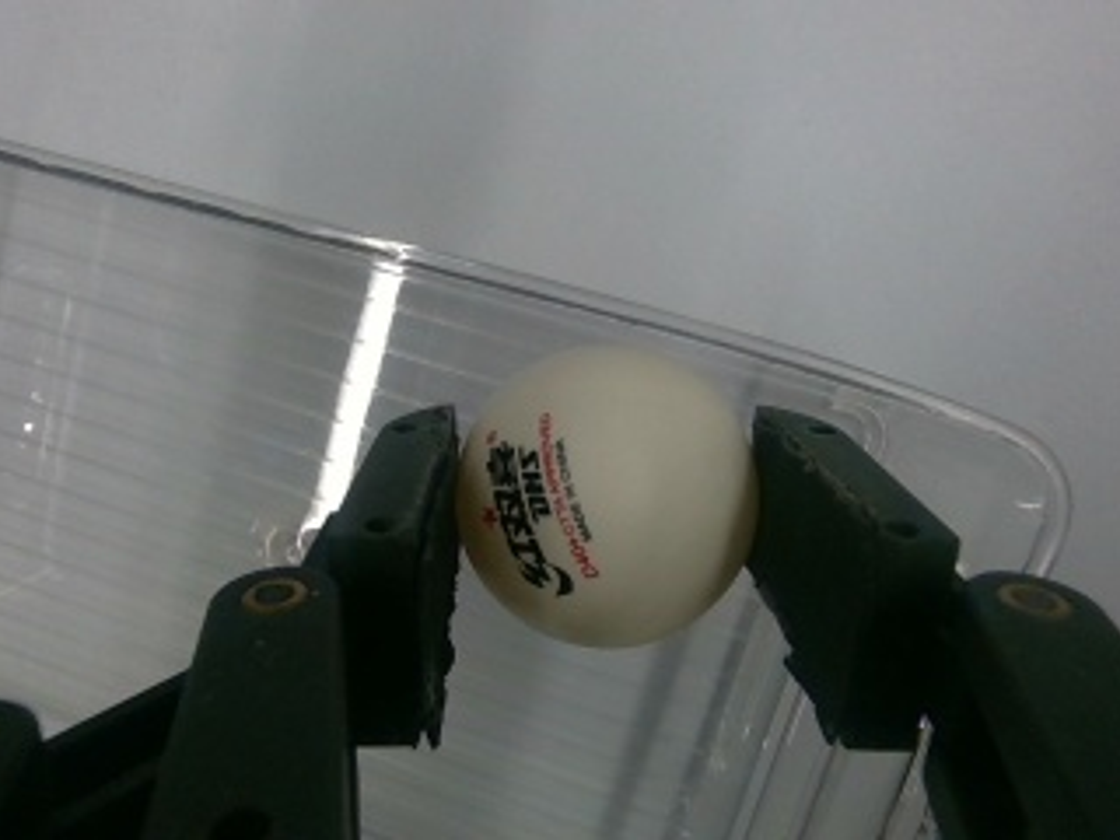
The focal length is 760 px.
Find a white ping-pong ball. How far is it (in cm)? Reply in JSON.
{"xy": [603, 491], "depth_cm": 7.8}
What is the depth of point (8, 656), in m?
0.227
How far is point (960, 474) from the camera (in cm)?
17.6
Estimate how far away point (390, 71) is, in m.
0.185
